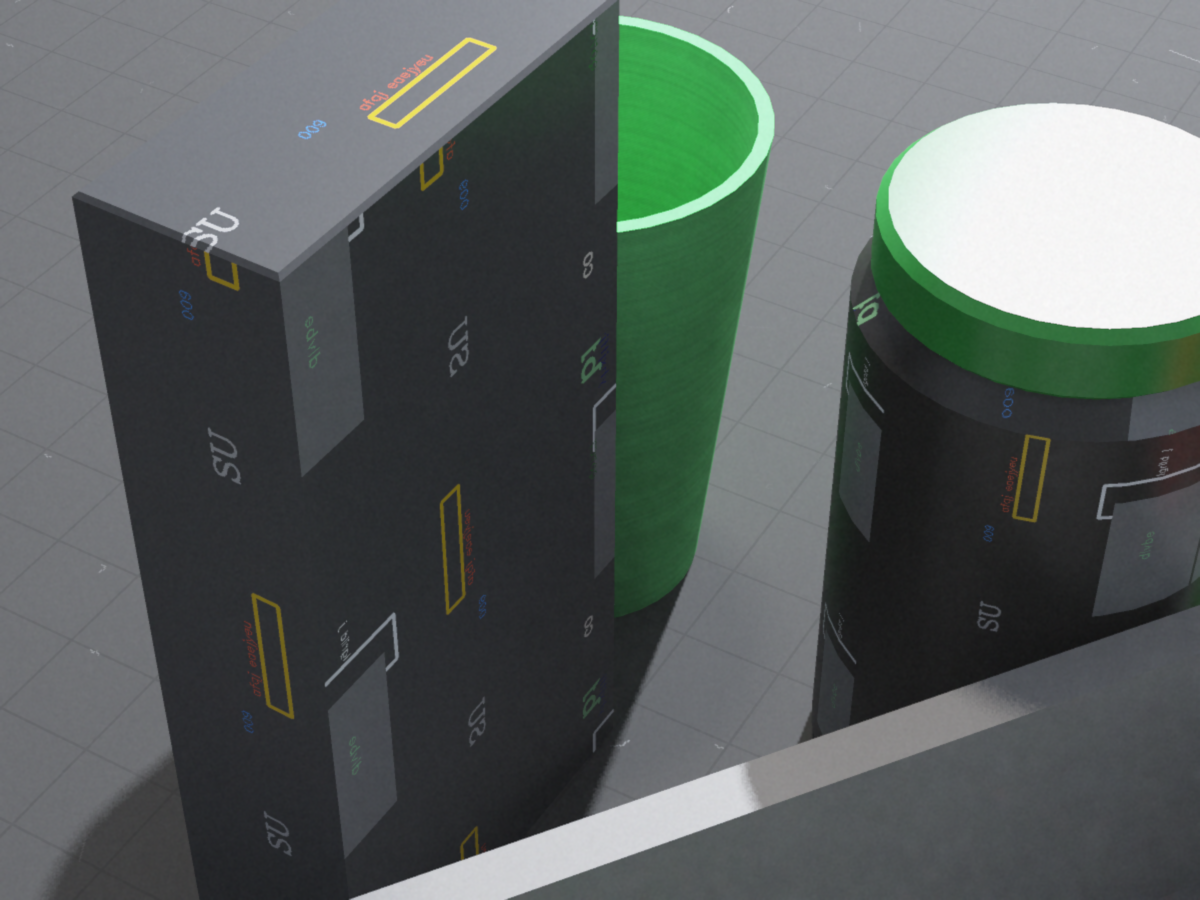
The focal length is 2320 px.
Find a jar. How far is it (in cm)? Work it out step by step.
Position in the image: (1014, 406)
Endpoints: (1005, 107), (1005, 671)
Span in the image = 671 - 107 = 564 px
Real span: about 10.2 cm
Distance = focal length * real span / span in the image = 2320 * 10.2 / 564 = 42.0 cm
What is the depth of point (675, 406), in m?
0.47
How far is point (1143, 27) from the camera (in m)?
0.70
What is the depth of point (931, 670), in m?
0.43
